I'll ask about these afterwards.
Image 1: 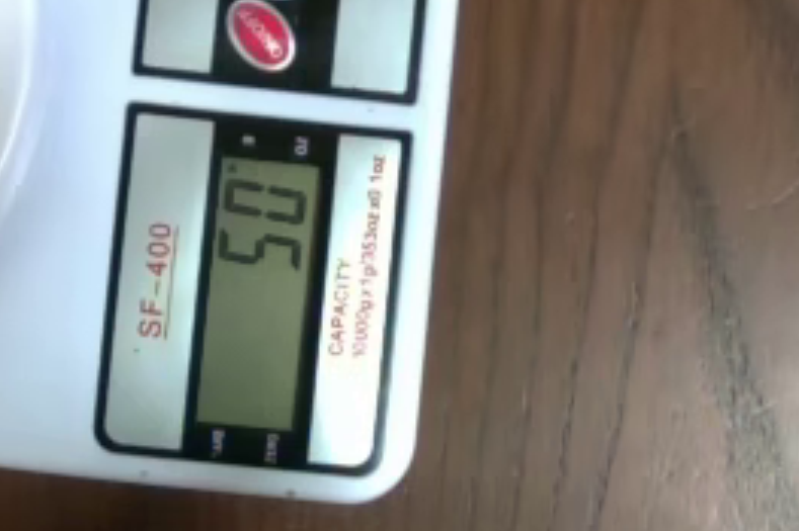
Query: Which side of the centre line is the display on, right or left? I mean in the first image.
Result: Left.
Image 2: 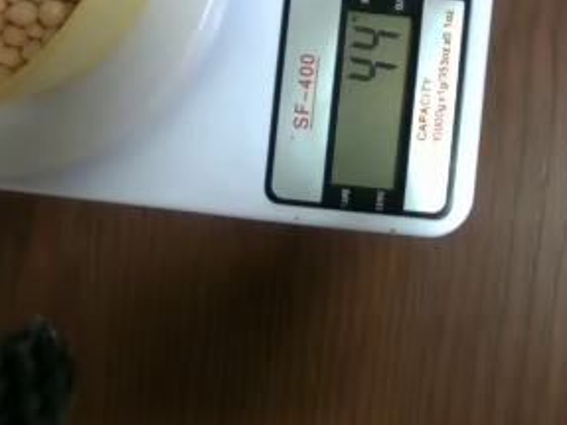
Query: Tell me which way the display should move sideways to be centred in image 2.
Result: Left.
